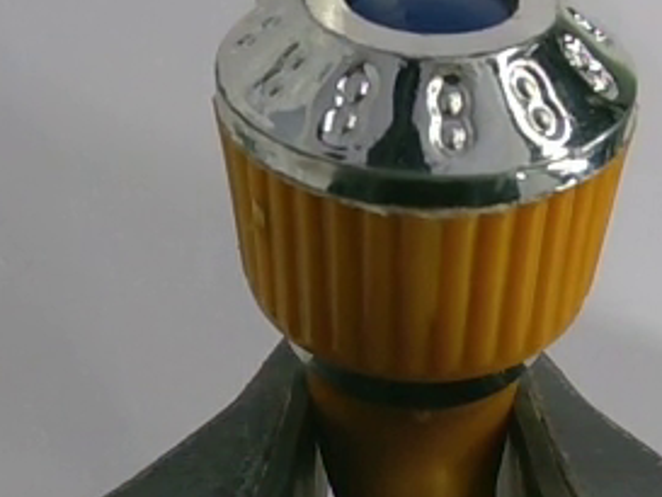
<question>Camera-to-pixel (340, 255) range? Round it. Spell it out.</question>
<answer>nine centimetres</answer>
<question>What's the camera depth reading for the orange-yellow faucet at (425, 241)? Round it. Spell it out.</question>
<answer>nine centimetres</answer>
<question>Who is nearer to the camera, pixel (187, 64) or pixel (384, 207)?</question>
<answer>pixel (384, 207)</answer>
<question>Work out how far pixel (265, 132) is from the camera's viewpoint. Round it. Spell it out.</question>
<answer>nine centimetres</answer>
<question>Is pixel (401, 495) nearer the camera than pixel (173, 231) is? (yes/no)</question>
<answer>yes</answer>
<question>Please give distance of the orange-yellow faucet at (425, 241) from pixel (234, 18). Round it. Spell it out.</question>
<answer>forty-nine centimetres</answer>
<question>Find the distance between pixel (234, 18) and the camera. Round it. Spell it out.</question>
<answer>fifty-five centimetres</answer>
